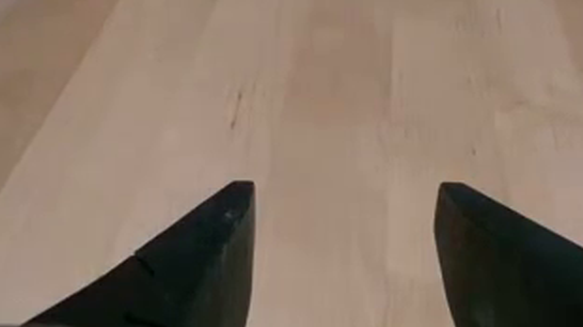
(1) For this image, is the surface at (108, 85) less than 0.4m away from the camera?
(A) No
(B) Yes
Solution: B
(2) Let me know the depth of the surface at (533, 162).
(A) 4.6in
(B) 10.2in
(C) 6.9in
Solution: B
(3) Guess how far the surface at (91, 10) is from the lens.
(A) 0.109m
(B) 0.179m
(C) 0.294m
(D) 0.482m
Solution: C
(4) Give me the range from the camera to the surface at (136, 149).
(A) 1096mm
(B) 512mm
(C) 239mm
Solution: C
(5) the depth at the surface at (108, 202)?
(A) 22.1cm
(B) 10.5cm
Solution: A
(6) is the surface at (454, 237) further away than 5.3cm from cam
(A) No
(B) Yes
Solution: B
